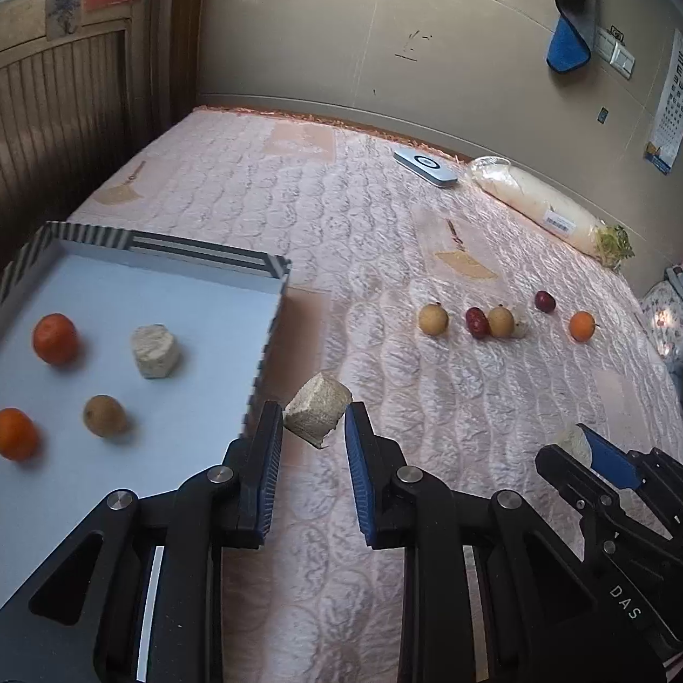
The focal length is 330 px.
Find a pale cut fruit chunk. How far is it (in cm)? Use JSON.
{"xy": [318, 410], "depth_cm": 12.1}
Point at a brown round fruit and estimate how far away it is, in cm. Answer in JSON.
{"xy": [103, 416], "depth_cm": 15.0}
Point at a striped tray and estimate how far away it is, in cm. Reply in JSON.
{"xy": [207, 254], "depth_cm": 22.2}
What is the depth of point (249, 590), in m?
0.130
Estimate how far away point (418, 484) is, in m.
0.074
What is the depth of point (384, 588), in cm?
13.8
